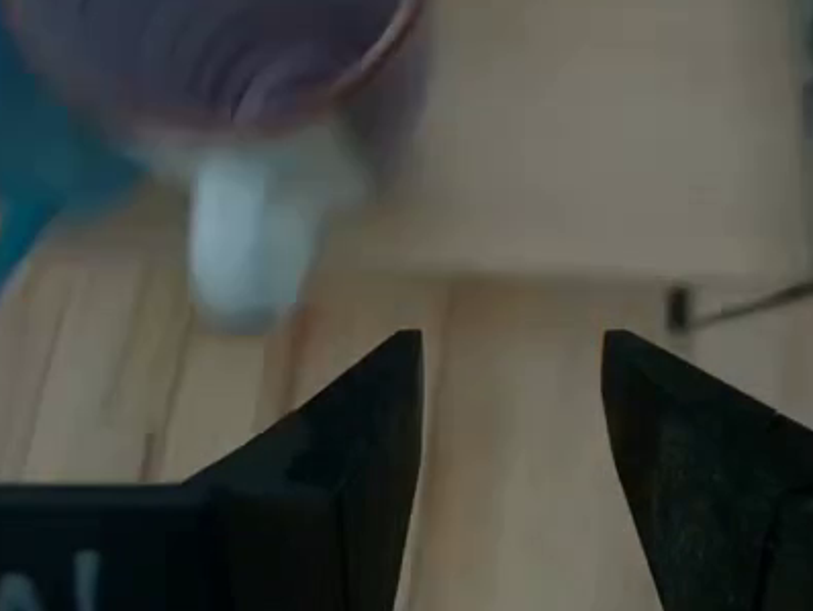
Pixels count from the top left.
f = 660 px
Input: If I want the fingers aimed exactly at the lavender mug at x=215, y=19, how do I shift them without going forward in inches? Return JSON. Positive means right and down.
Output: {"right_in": -3.0, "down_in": -2.1}
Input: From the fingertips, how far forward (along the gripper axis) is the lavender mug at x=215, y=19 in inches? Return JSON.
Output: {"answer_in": 3.5}
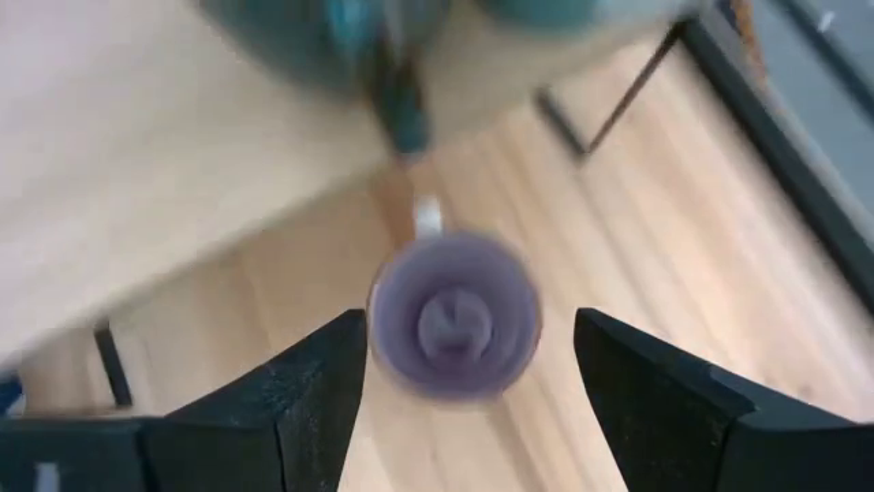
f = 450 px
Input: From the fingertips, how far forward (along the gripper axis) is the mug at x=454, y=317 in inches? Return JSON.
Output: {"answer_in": 4.3}
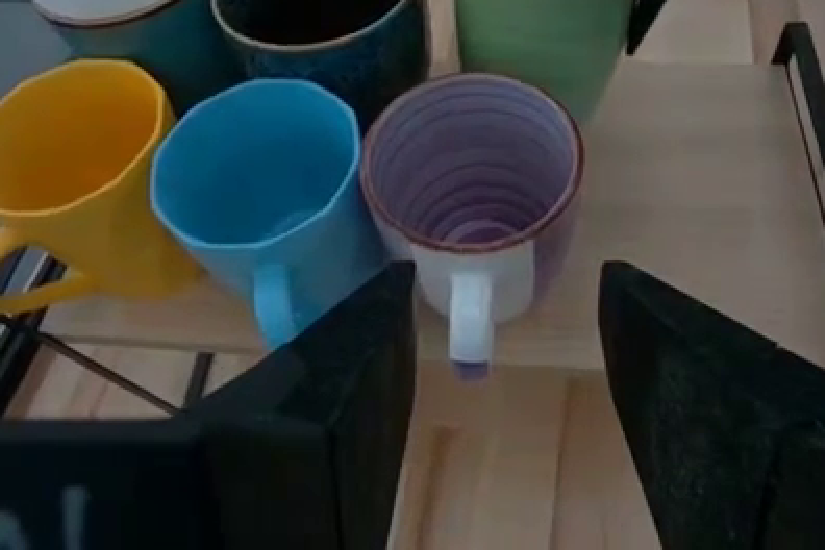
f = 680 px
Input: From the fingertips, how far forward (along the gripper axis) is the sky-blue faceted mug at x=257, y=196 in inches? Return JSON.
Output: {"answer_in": 8.2}
